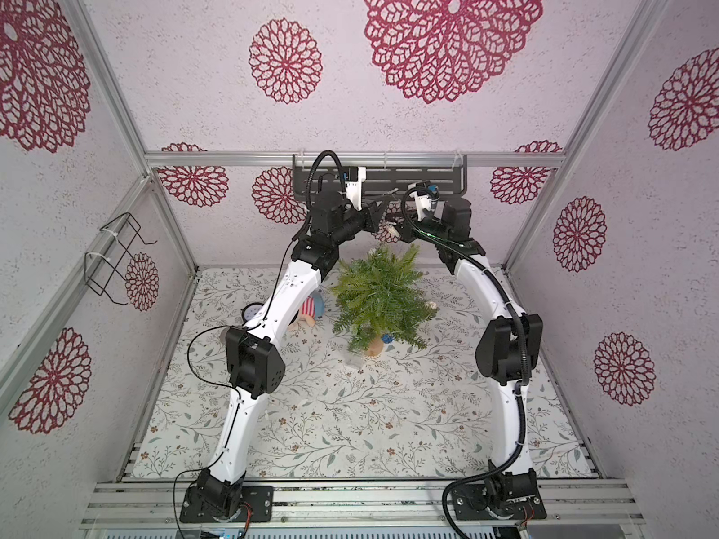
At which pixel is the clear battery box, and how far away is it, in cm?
(349, 359), 96.2 cm
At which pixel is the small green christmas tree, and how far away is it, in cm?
(379, 296), 76.4 cm
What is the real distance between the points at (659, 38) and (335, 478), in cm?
119.5
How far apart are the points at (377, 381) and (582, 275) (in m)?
0.644
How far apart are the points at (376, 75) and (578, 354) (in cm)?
91.9
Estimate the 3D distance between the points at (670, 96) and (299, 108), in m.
0.797
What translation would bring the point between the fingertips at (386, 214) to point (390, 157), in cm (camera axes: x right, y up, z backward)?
1.5, 16.5, -2.8
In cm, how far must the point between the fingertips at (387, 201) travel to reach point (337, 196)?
18.7
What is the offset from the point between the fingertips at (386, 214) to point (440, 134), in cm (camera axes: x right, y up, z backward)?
14.8, 22.0, -0.6
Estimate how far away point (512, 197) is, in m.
1.071
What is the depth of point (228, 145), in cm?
92.7
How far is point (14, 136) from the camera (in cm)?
58.1
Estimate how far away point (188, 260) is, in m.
1.222
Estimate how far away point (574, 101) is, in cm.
85.4
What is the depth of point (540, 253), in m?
1.111
